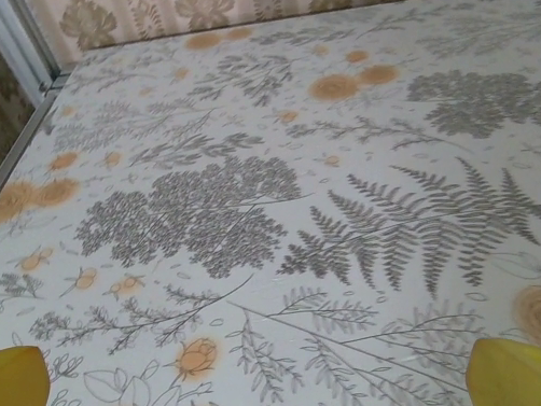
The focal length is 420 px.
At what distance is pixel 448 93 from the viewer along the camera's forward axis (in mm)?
338

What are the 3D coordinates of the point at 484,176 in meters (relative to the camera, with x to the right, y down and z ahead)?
(0.135, -0.017, 0.271)

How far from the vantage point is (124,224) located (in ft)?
0.927

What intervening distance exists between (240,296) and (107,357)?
0.078 metres

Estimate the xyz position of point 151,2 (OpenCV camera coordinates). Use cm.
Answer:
(-13.7, -23.0, 47.6)

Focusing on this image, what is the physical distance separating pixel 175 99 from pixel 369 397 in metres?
0.303

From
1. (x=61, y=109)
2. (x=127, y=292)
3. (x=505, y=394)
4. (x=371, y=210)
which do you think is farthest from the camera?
(x=61, y=109)

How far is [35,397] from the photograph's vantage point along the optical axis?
0.289 feet

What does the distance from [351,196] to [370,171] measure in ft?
0.085

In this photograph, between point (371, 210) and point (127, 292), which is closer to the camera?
point (127, 292)

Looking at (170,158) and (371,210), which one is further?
(170,158)

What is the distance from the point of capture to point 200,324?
22.3 cm

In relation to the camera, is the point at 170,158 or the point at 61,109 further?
the point at 61,109

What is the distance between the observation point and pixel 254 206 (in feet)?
0.916

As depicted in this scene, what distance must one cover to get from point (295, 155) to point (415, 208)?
0.306ft

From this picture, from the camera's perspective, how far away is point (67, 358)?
0.218 m

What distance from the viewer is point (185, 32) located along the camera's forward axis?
501mm

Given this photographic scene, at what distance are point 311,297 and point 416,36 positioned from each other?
30.2cm

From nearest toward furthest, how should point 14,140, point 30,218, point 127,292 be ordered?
point 127,292 → point 30,218 → point 14,140

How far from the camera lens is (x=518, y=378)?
0.262 feet

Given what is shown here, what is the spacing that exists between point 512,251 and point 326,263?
3.92 inches

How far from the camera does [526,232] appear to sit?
23.8 cm

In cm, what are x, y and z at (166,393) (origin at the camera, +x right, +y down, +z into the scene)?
(-5.1, 9.3, 19.9)
